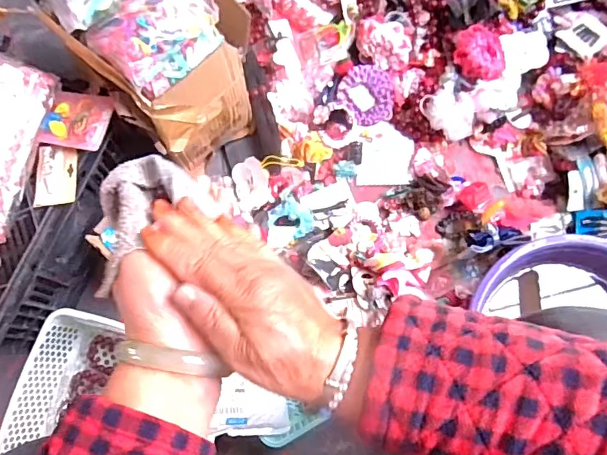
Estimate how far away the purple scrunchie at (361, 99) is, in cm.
82.0
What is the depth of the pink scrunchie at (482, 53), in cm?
78.1
